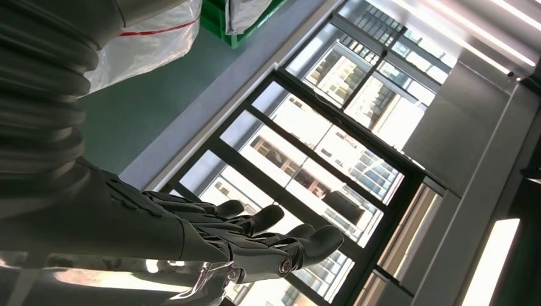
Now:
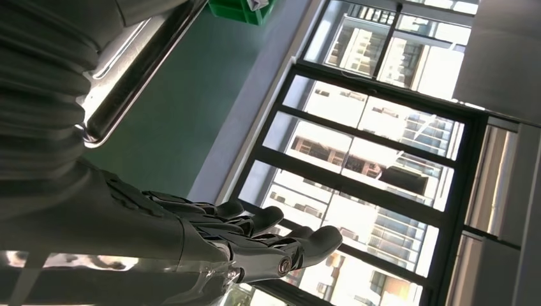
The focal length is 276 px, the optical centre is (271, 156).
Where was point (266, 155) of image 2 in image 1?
[219, 149]
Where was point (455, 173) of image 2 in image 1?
[383, 216]
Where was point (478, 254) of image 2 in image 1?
[379, 292]
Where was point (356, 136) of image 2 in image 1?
[310, 157]
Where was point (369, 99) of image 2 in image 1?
[333, 126]
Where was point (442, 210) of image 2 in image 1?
[363, 246]
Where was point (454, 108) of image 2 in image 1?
[400, 159]
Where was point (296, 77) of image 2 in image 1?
[272, 83]
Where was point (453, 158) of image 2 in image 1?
[387, 202]
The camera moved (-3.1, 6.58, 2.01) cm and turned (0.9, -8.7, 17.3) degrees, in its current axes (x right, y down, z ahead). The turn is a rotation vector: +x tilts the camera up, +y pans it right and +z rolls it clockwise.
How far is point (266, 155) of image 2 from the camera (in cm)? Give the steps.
Match in image 1: (219, 149)
Lens distortion: small
Corrected for the turn = (219, 149) rotated by (-0.9, 8.7, -17.3) degrees = (262, 163)
Shift in y = 163 - 155 = 8 px, too small to triangulate
Estimated depth ~ 281.6 cm
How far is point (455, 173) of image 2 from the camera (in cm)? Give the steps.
Match in image 1: (383, 216)
Lens distortion: small
Corrected for the turn = (383, 216) rotated by (-0.9, 8.7, -17.3) degrees = (450, 180)
Shift in y = 180 - 173 = 7 px, too small to triangulate
Estimated depth ~ 251.7 cm
